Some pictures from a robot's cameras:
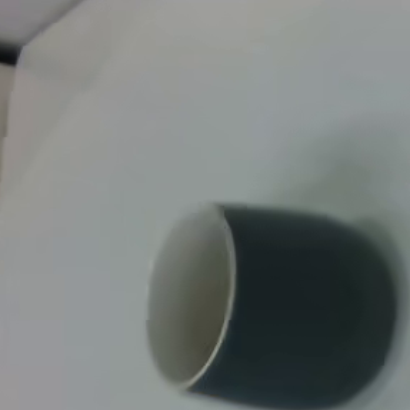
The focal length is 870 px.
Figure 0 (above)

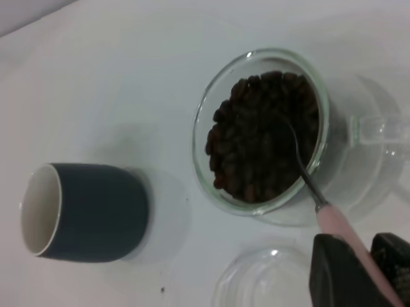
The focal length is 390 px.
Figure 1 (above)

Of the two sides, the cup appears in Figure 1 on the left.
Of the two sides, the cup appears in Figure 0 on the right.
